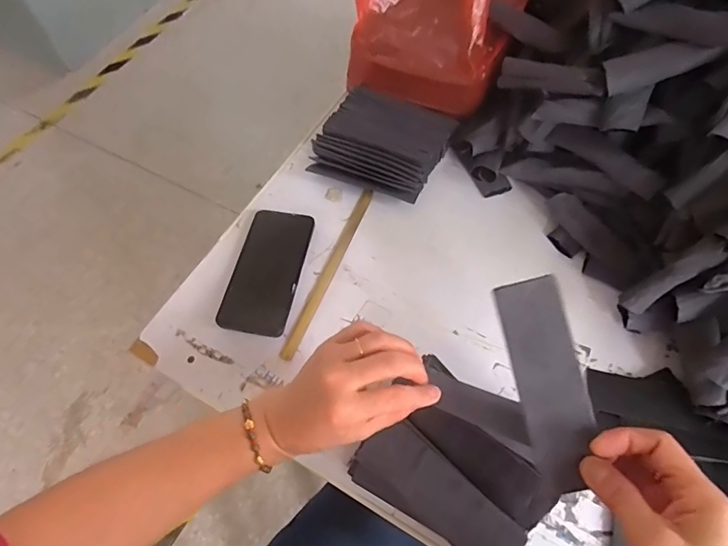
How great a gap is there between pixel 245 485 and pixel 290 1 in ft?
7.296

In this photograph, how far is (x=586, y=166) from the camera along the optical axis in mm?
557

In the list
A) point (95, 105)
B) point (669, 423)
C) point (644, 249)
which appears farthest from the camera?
point (95, 105)

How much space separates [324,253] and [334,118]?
196mm

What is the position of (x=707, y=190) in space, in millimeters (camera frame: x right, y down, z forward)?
(331, -80, 454)

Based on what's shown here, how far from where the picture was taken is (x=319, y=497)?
22.28 inches

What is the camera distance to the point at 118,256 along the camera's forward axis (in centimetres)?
150.8

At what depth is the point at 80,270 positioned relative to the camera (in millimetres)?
1512

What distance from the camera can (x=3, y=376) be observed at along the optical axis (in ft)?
4.480

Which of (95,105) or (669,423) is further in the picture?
(95,105)

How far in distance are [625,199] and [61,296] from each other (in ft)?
5.189

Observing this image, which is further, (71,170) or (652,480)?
(71,170)

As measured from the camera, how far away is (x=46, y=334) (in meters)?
1.431

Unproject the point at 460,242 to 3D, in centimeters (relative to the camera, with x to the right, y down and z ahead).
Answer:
(12.2, -3.9, 59.3)

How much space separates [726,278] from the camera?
0.435 m

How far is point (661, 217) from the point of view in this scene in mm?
505

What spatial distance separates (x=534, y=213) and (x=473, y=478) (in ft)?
1.115

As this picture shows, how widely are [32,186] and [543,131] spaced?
211.0 centimetres

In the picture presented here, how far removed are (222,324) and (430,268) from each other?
10.01 inches

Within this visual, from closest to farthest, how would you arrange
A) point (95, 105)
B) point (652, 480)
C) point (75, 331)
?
point (652, 480), point (75, 331), point (95, 105)

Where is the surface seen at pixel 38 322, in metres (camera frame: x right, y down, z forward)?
(-1.005, 0.153, 1.455)

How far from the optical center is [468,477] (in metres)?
0.427

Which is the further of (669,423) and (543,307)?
(669,423)
